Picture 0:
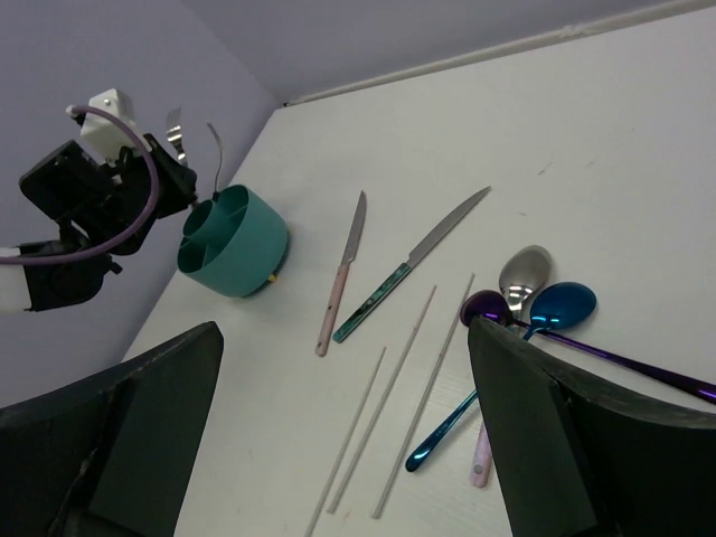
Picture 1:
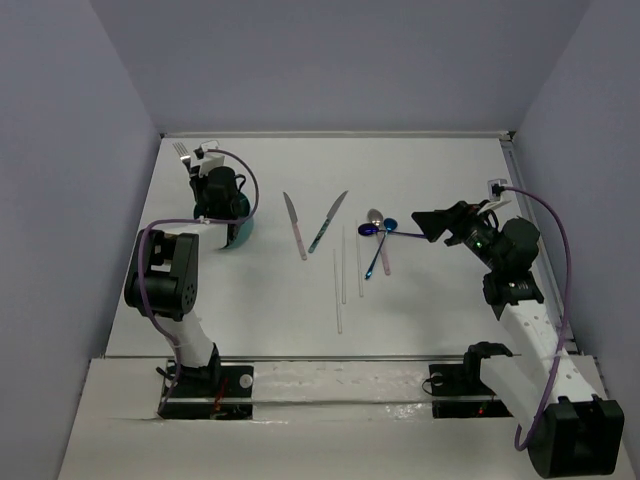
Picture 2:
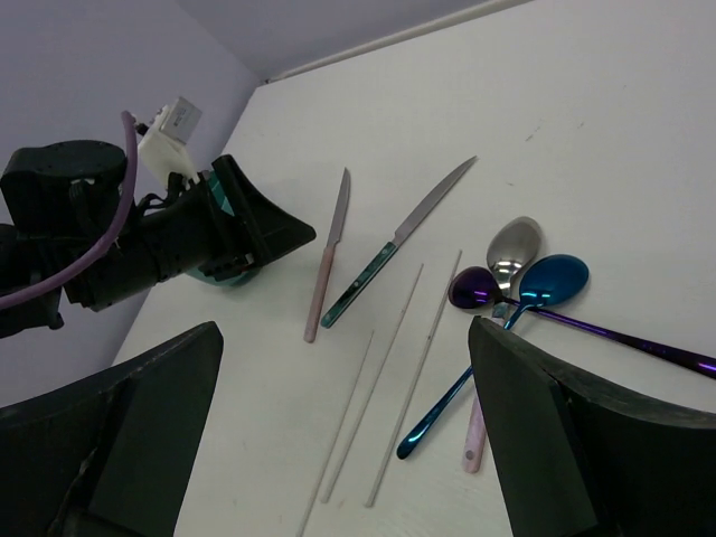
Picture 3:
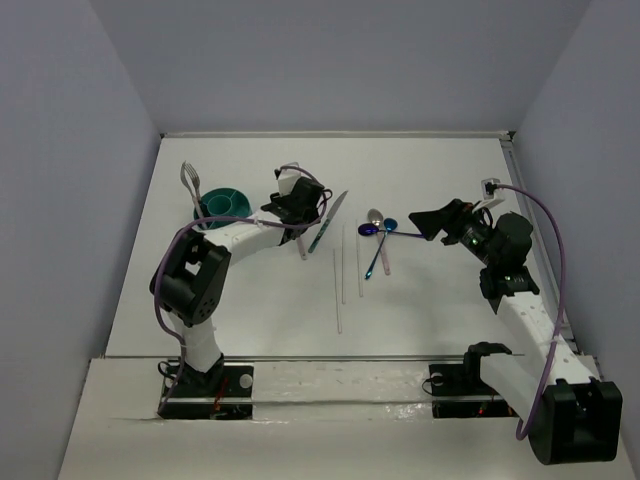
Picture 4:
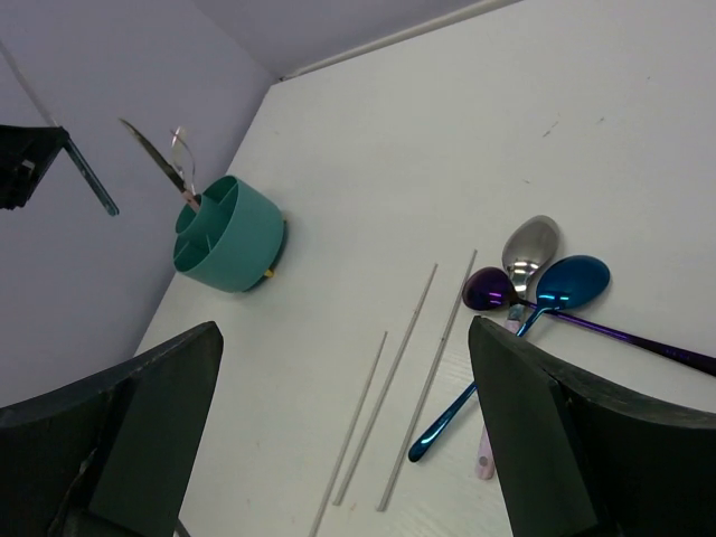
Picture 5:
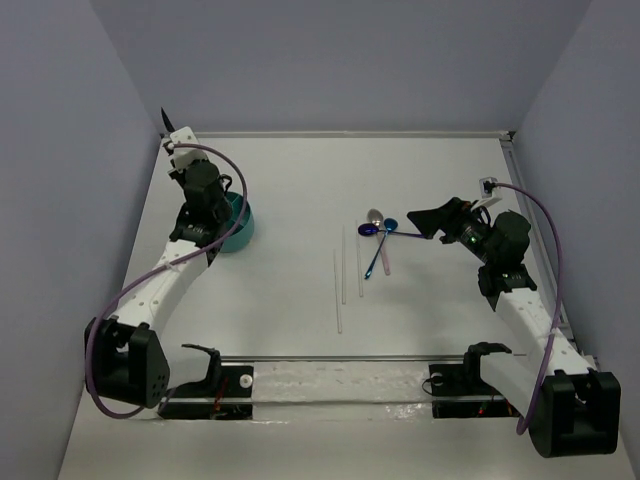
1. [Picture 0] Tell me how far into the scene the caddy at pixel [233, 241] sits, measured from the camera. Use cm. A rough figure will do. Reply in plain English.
The caddy at pixel [233, 241] sits 56 centimeters from the camera.
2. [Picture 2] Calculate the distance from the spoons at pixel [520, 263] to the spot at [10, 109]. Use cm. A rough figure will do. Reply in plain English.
The segment joining the spoons at pixel [520, 263] and the spot at [10, 109] has a length of 75 centimeters.
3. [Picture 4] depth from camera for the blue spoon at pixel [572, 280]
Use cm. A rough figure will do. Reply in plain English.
The estimated depth of the blue spoon at pixel [572, 280] from the camera is 31 centimeters.
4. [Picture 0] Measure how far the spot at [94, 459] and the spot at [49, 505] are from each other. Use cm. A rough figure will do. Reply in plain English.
A straight line from the spot at [94, 459] to the spot at [49, 505] would be 1 centimeter long.
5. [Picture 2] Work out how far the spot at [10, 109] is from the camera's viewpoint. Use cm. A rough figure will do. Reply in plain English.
The z-distance from the camera to the spot at [10, 109] is 65 centimeters.
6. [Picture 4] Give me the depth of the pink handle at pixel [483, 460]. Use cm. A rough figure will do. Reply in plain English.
The pink handle at pixel [483, 460] lies at roughly 31 centimeters from the camera.
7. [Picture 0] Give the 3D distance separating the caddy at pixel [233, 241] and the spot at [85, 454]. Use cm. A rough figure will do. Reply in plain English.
The segment joining the caddy at pixel [233, 241] and the spot at [85, 454] has a length of 50 centimeters.
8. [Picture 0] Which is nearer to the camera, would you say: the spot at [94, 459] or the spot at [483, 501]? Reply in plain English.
Checking the spot at [94, 459] against the spot at [483, 501], the one with less depth is the spot at [94, 459].
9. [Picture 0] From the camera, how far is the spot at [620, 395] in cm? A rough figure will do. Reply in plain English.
The spot at [620, 395] is at a depth of 8 centimeters.
